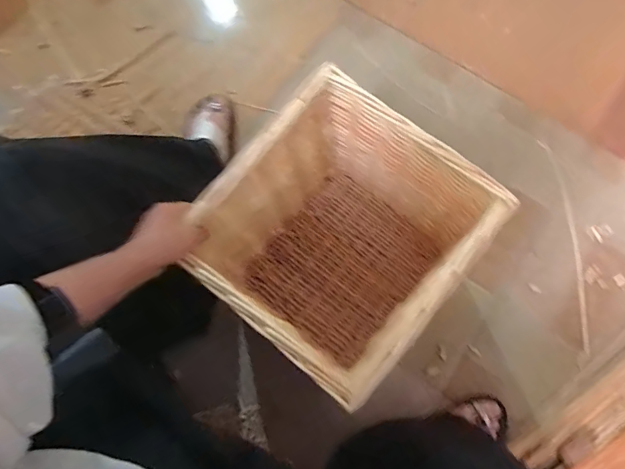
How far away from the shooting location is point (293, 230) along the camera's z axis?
0.812 meters

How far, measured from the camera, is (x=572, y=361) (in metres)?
0.713

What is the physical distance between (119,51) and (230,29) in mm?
238

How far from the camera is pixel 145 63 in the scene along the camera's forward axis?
3.072ft

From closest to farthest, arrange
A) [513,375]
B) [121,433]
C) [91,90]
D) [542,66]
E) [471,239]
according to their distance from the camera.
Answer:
[121,433], [471,239], [513,375], [91,90], [542,66]

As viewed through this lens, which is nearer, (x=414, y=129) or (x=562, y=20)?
(x=414, y=129)

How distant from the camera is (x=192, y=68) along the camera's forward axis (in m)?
0.946

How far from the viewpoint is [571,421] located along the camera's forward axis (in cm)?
69.0

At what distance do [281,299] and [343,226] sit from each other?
17.8cm

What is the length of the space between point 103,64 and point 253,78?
31.1 cm

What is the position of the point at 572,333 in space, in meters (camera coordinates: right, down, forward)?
(0.450, 0.172, 0.721)

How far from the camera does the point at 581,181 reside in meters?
0.803

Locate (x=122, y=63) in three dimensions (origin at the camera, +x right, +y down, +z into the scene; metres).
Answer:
(-0.401, -0.364, 0.955)

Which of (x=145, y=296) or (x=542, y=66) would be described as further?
(x=542, y=66)

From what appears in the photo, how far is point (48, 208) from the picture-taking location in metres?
0.574

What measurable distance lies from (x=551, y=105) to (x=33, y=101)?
1140 mm

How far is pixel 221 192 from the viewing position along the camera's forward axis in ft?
1.777

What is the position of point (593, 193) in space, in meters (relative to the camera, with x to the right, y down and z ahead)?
(0.544, -0.079, 0.803)

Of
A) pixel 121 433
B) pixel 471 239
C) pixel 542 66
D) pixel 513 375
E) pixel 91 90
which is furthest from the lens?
pixel 542 66

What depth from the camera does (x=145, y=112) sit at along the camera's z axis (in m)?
0.948

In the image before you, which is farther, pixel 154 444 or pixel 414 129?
pixel 414 129

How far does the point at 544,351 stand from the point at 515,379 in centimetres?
7.1

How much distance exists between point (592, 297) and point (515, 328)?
164mm
